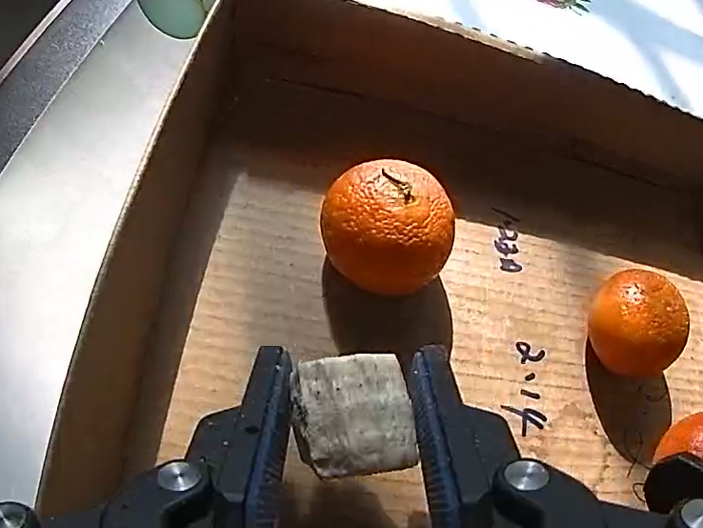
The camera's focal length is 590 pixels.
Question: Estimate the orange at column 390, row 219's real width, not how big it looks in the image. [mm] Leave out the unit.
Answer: 34

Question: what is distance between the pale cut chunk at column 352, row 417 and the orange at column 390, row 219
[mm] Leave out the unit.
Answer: 51

